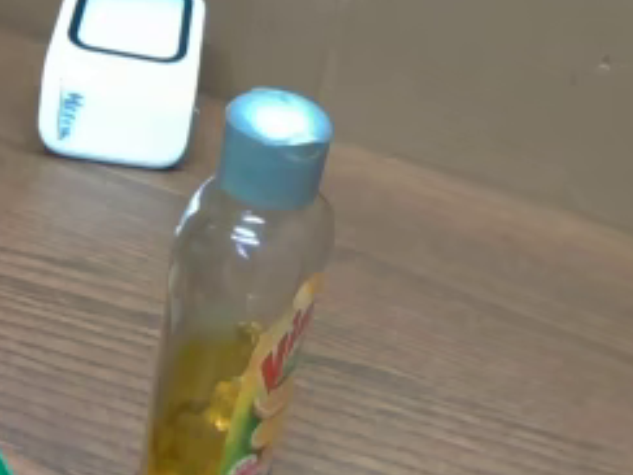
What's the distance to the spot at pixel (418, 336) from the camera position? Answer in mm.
445 millimetres
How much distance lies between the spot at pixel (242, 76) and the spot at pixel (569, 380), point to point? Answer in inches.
13.9 inches
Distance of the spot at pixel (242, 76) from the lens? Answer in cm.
65.8 centimetres
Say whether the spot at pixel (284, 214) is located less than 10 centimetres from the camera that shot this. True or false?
False
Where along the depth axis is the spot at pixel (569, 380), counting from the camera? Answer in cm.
43.8 centimetres
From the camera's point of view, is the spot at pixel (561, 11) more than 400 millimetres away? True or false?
True
